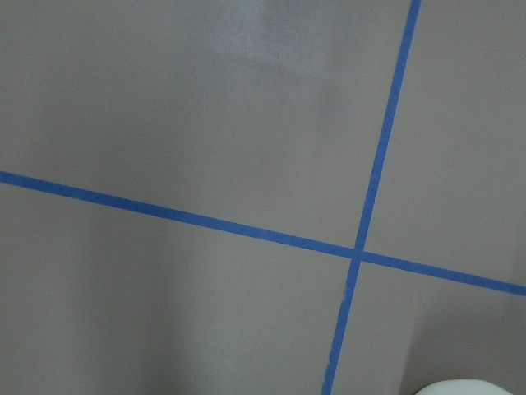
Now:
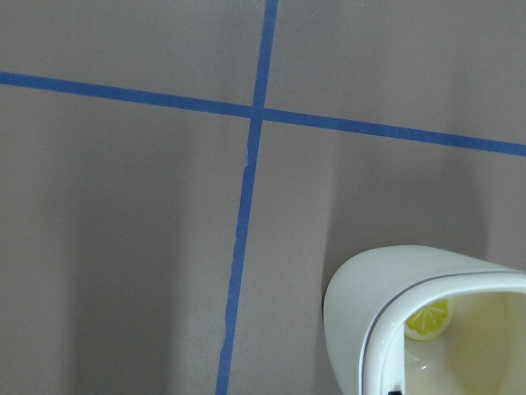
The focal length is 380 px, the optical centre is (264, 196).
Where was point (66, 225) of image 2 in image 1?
[183, 342]
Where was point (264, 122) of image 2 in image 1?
[362, 262]
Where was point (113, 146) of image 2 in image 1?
[232, 275]
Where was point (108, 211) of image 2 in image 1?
[221, 331]
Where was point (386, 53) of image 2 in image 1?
[467, 212]
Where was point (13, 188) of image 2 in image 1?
[140, 306]
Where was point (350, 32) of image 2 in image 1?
[440, 192]
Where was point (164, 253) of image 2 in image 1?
[266, 371]
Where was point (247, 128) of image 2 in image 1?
[347, 267]
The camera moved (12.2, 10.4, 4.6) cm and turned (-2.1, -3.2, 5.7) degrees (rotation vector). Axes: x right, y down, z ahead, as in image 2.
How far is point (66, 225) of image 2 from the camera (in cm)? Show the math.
Same point in image 1: (183, 342)
Lens distortion: small
Without the rotation = (183, 342) rotated by (2.1, 3.2, -5.7) degrees = (220, 331)
Disparity in x = 220 - 66 = 154 px
Pixels from centre = 220 - 264 = -44 px
Depth = (focal length * move right - pixels from centre * move ahead) / disparity = (380 * 12.2 - (-44) * 4.6) / 154 = (4636 - (-202.4)) / 154 = 4838.4 / 154 = 31.4 cm
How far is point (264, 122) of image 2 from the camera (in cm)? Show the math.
Same point in image 1: (362, 262)
Lens distortion: small
Without the rotation = (362, 262) rotated by (2.1, 3.2, -5.7) degrees = (390, 238)
Disparity in x = 390 - 264 = 126 px
Pixels from centre = 390 - 264 = 126 px
Depth = (focal length * move right - pixels from centre * move ahead) / disparity = (380 * 12.2 - 126 * 4.6) / 126 = (4636 - 579.6) / 126 = 4056.4 / 126 = 32.2 cm
